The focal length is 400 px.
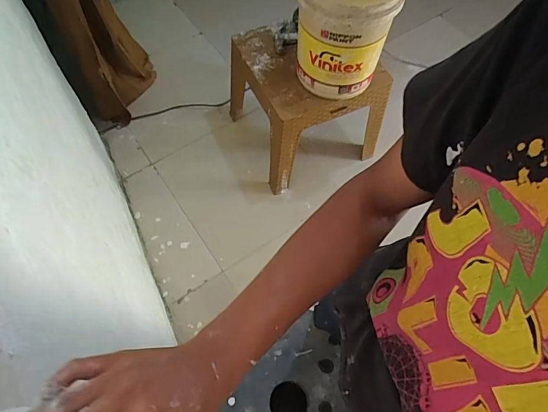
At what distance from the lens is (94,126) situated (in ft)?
5.542

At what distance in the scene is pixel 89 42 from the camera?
4.954 feet

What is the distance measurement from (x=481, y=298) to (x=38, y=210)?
0.602m

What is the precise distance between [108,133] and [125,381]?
163.1 centimetres

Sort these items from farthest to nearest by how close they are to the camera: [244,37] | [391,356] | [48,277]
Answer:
1. [244,37]
2. [48,277]
3. [391,356]

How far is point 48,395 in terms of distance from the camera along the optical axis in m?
0.300

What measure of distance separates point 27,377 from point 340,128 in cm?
151.8

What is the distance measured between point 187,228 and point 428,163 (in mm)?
1408

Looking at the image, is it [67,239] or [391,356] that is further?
[67,239]

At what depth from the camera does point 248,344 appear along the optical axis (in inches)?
14.31

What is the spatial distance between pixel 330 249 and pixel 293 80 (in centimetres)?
112.1

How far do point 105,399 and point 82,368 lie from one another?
0.125 feet

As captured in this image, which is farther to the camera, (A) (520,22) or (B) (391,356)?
(B) (391,356)

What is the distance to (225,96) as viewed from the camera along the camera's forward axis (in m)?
2.169

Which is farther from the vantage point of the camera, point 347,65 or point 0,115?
point 347,65

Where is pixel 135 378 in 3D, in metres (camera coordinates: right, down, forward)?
(-0.104, 0.129, 0.303)

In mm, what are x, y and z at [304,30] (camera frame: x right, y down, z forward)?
(88, -505, 1167)

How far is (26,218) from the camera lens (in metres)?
0.546

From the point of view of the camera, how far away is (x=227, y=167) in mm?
1793

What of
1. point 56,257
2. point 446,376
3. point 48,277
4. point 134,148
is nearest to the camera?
point 446,376

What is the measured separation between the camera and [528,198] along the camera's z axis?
0.229 meters

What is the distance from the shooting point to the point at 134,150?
1.770 meters

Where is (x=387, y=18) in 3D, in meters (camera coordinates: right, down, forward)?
(0.321, -0.529, 1.142)
